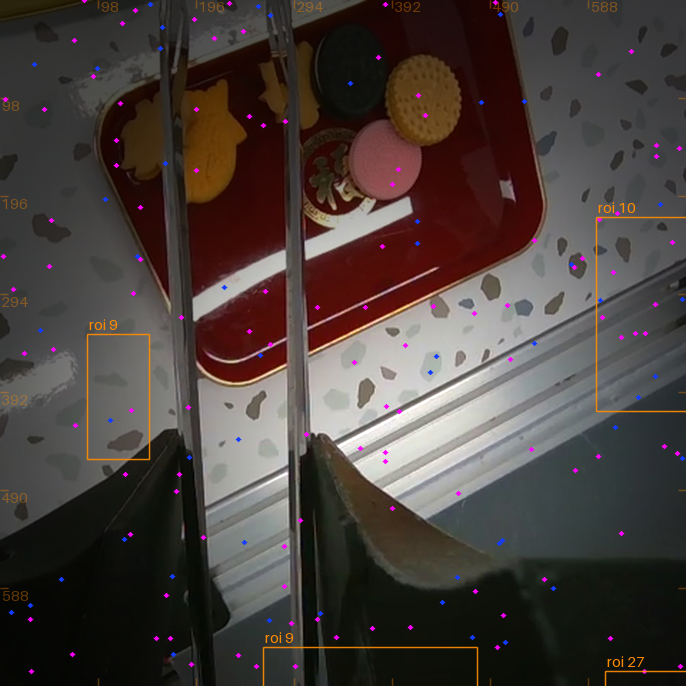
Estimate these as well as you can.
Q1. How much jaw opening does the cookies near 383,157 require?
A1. 4.4 cm

